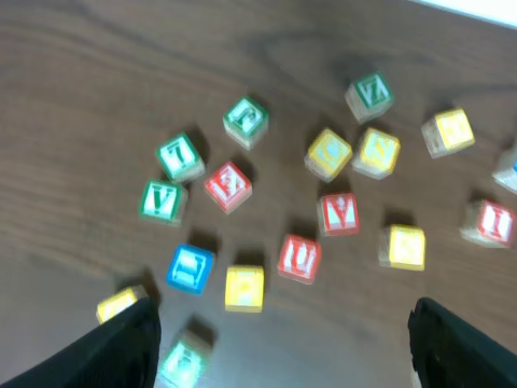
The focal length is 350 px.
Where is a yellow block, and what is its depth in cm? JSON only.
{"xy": [245, 276], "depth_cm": 28.7}
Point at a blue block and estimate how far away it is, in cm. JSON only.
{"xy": [192, 260], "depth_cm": 28.5}
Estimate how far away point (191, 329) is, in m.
0.306
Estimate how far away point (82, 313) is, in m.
0.301
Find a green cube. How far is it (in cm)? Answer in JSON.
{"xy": [245, 120], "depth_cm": 30.8}
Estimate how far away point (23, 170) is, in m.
0.317
